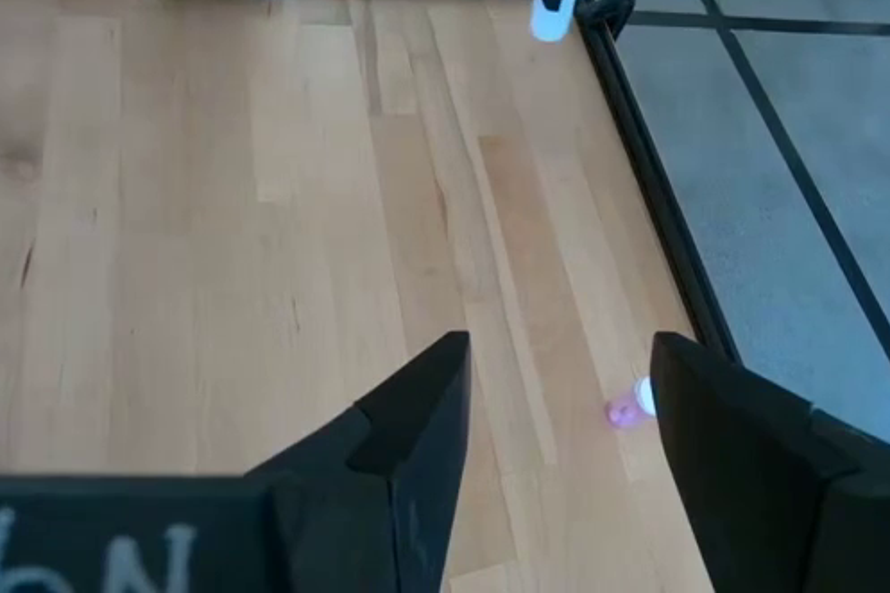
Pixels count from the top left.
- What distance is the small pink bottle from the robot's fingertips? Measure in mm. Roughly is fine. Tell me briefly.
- The gap from the gripper tips to the small pink bottle is around 352 mm.
